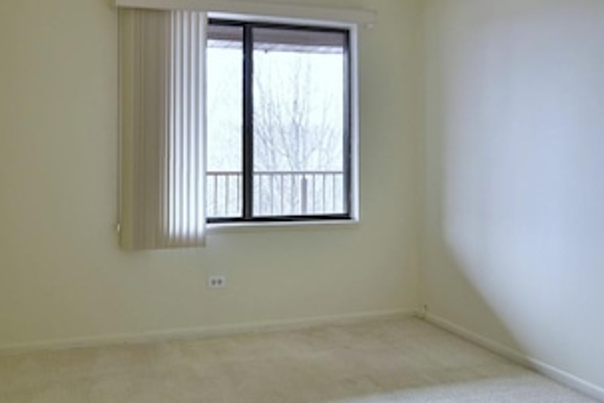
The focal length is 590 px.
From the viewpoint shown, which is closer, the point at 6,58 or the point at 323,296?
the point at 6,58

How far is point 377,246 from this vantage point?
4839 mm

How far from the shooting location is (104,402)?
3.19 metres

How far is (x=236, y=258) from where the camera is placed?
4.38 m

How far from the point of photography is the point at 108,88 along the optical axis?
392cm

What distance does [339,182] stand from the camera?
4804 mm

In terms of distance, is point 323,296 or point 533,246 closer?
point 533,246

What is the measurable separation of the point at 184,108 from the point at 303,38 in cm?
118

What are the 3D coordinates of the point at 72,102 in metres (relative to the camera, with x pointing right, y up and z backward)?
(-1.55, 0.67, -3.85)

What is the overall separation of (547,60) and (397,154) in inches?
58.6

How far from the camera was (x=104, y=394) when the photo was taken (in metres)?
3.29

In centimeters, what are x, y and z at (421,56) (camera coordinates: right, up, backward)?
(97, 120, -484)

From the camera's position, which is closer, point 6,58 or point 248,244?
point 6,58

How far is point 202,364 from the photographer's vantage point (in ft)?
12.4

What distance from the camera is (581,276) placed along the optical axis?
11.6 feet

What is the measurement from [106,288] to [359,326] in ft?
6.33

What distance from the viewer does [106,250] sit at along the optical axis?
158 inches

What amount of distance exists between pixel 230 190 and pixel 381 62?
161 centimetres

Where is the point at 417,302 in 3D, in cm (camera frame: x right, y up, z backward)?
(93, -81, -501)

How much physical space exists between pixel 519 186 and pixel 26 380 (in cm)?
326

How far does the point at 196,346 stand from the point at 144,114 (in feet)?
5.33
